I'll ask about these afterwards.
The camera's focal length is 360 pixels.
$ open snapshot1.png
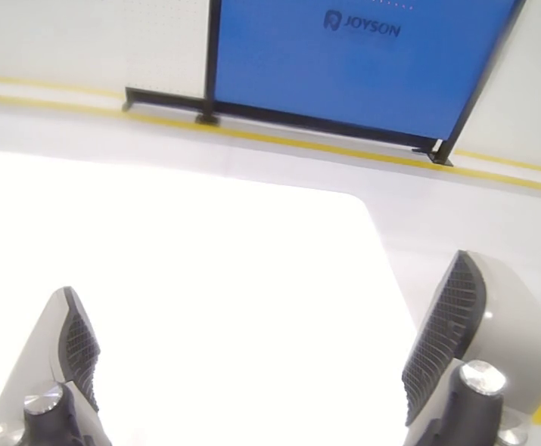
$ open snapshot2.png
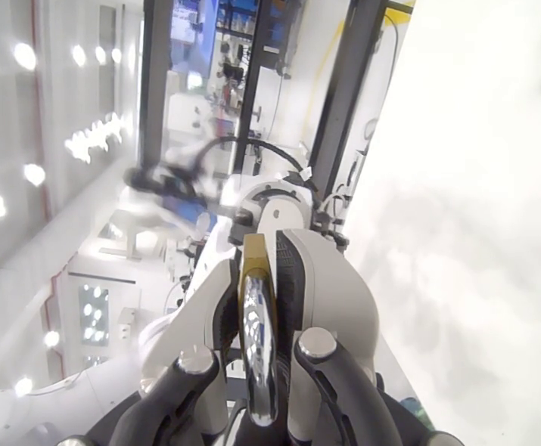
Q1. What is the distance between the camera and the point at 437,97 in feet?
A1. The range from the camera to the point at 437,97 is 1.3ft.

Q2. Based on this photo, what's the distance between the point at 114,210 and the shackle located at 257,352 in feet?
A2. The estimated distance from the shackle located at 257,352 to the point at 114,210 is 18.1ft.

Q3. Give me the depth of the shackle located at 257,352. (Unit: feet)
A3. Looking through the camera, the shackle located at 257,352 is about 0.3ft away.

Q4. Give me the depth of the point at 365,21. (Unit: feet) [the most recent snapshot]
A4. The estimated depth of the point at 365,21 from the camera is 4.0ft.

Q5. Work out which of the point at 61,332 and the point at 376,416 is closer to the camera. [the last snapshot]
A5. Looking at the point at 61,332 and the point at 376,416, what sits nearer the lens is the point at 376,416.

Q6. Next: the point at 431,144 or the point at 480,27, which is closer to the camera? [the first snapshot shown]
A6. From the camera's viewpoint, the closer of the point at 431,144 and the point at 480,27 is the point at 480,27.

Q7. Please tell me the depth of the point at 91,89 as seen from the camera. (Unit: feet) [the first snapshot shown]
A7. The picture puts the point at 91,89 at a depth of 7.1ft.

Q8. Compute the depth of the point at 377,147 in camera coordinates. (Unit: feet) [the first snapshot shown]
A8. The camera's distance to the point at 377,147 comes out to 7.7ft.

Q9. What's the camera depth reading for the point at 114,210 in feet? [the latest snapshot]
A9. The camera's distance to the point at 114,210 comes out to 17.0ft.

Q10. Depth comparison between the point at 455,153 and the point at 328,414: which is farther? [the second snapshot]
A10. Seen from the camera, of the point at 455,153 and the point at 328,414 the further one is the point at 455,153.

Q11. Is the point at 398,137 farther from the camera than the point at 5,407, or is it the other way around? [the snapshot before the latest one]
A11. When the point at 398,137 and the point at 5,407 are compared by camera distance, the farther is the point at 398,137.

